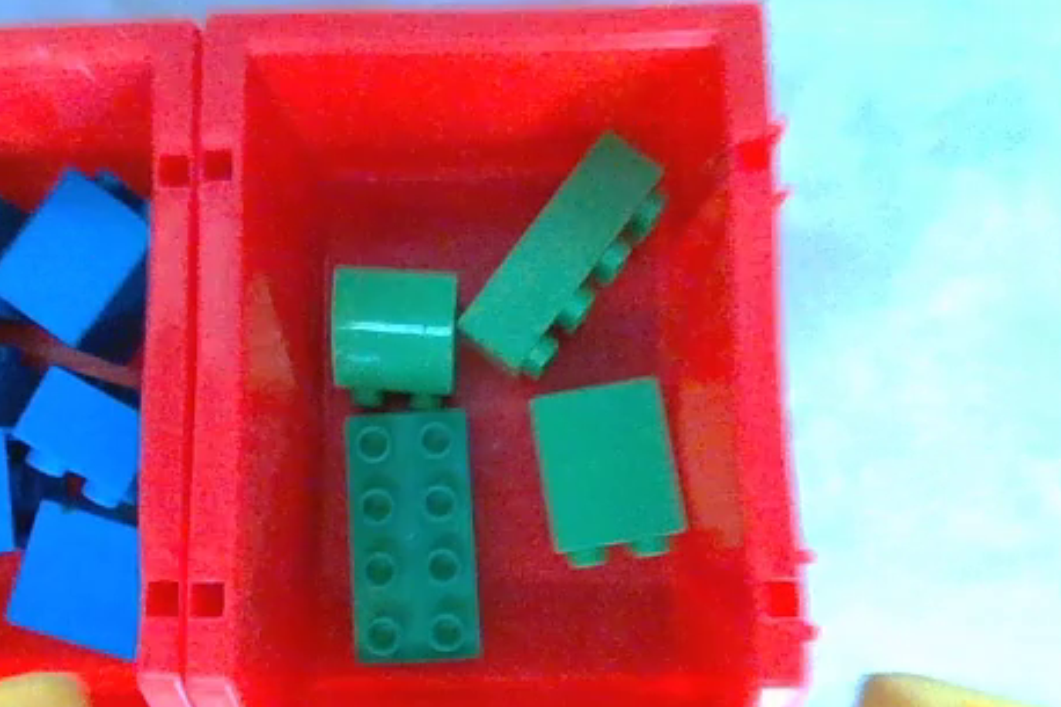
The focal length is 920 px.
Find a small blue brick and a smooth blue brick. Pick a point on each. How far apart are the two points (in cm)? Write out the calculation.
Small blue brick: at (77, 592), depth ~ 22.7 cm
Smooth blue brick: at (77, 429), depth ~ 21.7 cm
Offset in the image plane ~ 4.1 cm
Depth offset = 22.7 - 21.7 = 1.0 cm
Straight-line distance = sqrt(offset in the image plane**2 + depth offset**2) = sqrt(4.1**2 + 1.0**2) = 4.2 cm
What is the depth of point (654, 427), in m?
0.224
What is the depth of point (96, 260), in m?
0.236
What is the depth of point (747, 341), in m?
0.181
